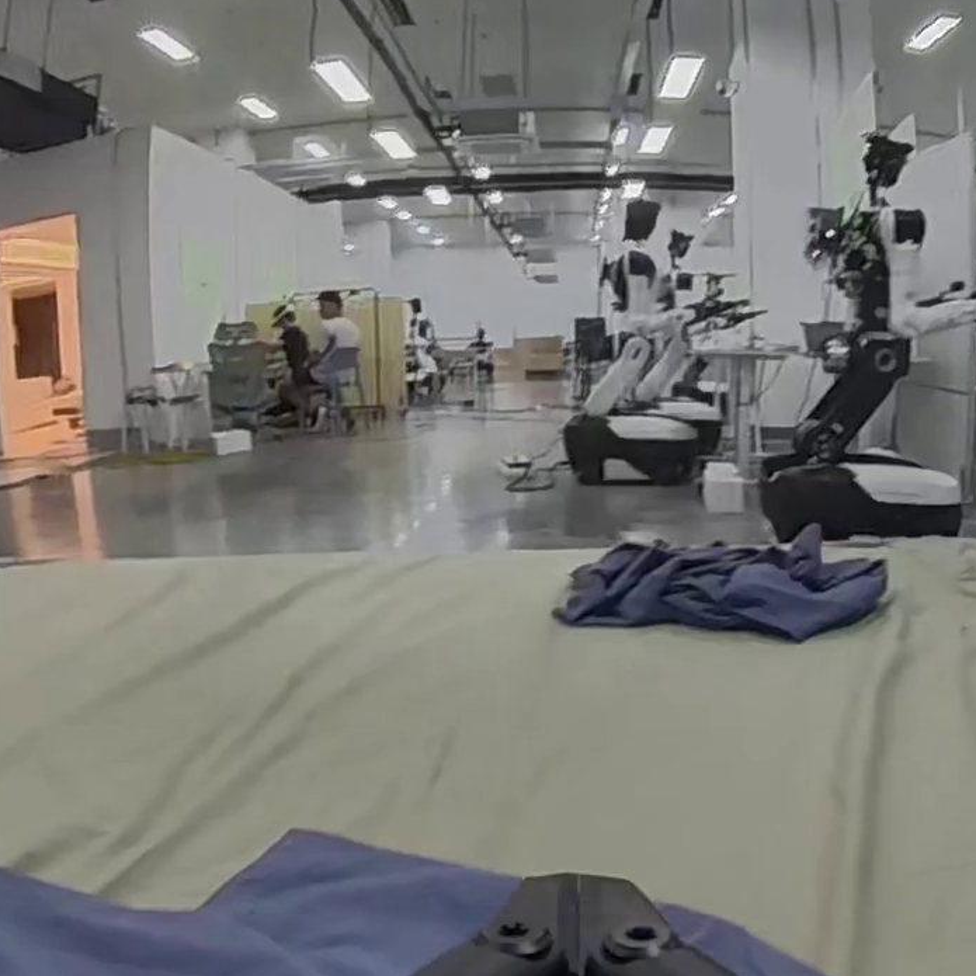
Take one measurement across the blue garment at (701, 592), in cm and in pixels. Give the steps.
Actual span ≈ 36.4 cm
Endpoints: (560, 606), (884, 575)
Apparent span = √((884 − 560)² + (606 − 575)²) = 325 px
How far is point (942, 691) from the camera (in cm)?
62.5
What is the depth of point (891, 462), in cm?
277.2
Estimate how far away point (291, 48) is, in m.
6.196
